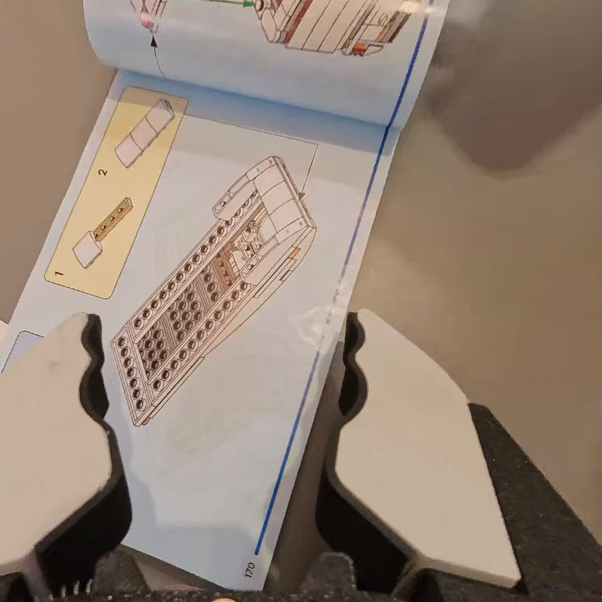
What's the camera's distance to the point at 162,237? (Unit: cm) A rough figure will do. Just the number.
17
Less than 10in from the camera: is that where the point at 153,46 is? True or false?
True
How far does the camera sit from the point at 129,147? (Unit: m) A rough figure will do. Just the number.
0.18
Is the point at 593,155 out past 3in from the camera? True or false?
True
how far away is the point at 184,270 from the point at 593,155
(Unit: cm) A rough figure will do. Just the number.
17
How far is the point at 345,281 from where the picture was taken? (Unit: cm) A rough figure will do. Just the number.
17
